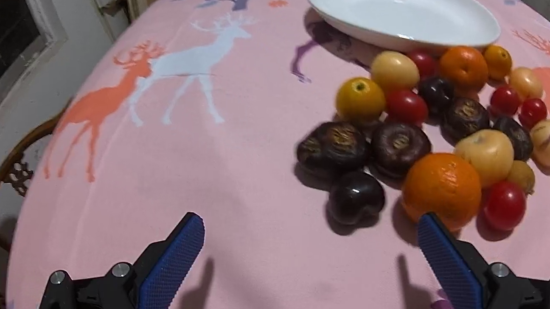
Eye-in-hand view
Operator: To put the oval white dish at (403,9) dead centre, is aiming the camera a bit more to the left the correct fix?
Robot: no
Operator: If the aim is to nudge the tomato at (504,204) so it ends up nearer the dark plum at (356,196), should the gripper contact the tomato at (504,204) on its right or left side from the camera's perspective?
Robot: right
Operator: Which side edge of the image is the tomato at (504,204) close to, right or left?
Robot: right
